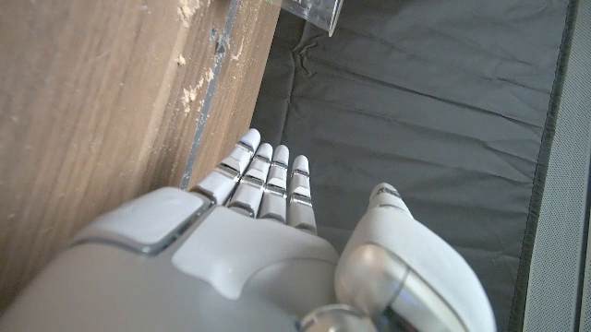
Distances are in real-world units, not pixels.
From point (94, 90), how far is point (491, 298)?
0.875 metres

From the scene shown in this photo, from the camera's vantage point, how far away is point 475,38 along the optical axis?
586 mm

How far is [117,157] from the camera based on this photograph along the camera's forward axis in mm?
137

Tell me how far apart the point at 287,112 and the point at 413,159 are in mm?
354

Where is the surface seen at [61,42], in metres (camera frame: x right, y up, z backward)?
(-0.106, 0.054, -0.092)

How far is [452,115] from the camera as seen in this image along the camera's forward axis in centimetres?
56.6

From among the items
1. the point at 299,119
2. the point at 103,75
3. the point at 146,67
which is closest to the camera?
the point at 103,75

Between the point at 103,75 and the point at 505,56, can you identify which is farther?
the point at 505,56

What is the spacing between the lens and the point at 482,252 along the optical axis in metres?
0.569

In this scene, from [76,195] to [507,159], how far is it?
2.786 ft

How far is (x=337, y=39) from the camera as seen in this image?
0.544 m

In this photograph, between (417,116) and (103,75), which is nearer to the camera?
(103,75)

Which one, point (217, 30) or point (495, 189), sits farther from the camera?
point (495, 189)

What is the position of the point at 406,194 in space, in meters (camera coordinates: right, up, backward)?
(0.288, -0.051, -0.549)

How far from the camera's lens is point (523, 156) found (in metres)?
0.581

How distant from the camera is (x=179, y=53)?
6.90 inches

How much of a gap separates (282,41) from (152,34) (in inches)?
17.91

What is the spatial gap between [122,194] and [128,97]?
0.064 m

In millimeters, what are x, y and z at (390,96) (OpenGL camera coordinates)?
(245, 191, -551)

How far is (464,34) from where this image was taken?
1.914 feet

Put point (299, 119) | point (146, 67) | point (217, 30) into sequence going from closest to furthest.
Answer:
point (146, 67), point (217, 30), point (299, 119)

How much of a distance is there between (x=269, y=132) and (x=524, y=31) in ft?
2.611

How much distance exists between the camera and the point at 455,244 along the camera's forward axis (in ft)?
1.842
